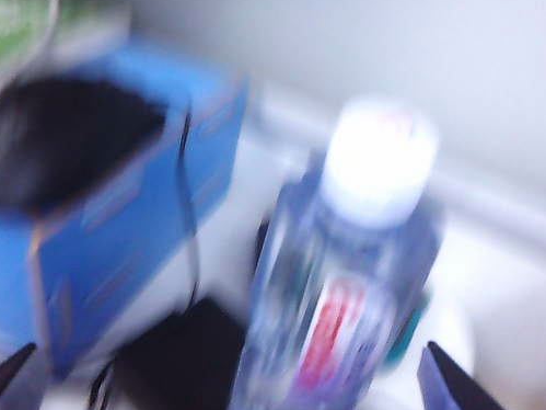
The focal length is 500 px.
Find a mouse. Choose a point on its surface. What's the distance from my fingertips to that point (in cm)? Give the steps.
Where the fingertips would meet: at (232, 342), depth ≈ 9.6 cm
Mouse: at (44, 139), depth ≈ 24.4 cm
Forward = object depth − fingertip depth = 24.4 − 9.6 = 14.8 cm
Right of the fingertips ≈ -10.5 cm
Down from the fingertips ≈ -4.1 cm
Distance = √(forward² + right² + down²) = √(14.8² + (-10.5)² + (-4.1)²) = 18.6 cm
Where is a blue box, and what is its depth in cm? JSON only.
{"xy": [120, 238], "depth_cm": 28.9}
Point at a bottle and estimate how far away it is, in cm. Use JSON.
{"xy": [344, 271], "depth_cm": 15.6}
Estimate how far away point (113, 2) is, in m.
0.43
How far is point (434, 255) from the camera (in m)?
0.17
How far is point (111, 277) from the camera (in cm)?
29.5
